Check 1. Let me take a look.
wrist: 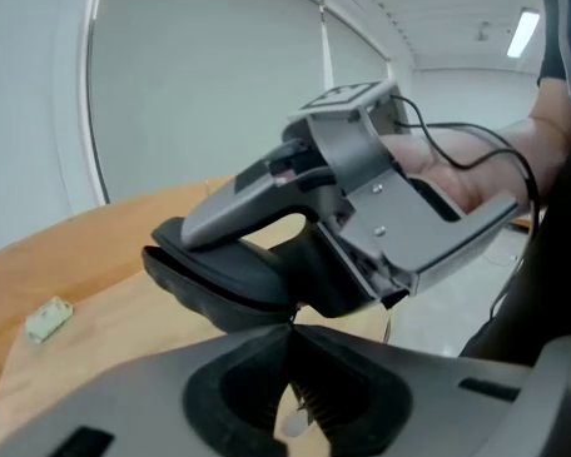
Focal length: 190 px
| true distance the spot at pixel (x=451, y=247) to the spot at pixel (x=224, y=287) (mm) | 129 |
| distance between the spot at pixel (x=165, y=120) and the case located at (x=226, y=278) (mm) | 976 |
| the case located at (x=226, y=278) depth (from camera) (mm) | 120 |
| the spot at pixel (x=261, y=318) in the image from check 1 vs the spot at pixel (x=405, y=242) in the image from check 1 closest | spot at pixel (x=405, y=242) in the image from check 1 |
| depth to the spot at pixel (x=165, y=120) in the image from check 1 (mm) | 738 |
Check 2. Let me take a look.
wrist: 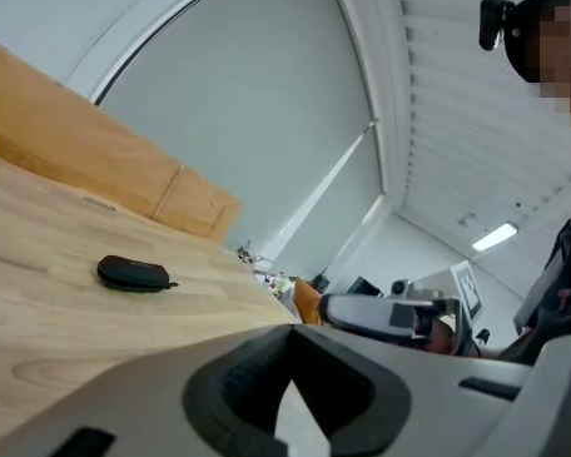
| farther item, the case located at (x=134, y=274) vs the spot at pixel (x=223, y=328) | spot at pixel (x=223, y=328) |
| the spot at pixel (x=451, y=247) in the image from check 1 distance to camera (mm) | 65 |
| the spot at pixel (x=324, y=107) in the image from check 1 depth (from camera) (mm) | 115 |
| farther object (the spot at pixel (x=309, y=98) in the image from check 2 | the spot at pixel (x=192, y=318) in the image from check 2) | spot at pixel (x=309, y=98) in the image from check 2 |
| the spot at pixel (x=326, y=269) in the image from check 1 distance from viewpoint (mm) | 133 |
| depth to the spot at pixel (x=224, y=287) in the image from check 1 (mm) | 120 |
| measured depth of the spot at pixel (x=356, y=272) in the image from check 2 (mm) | 3484 |
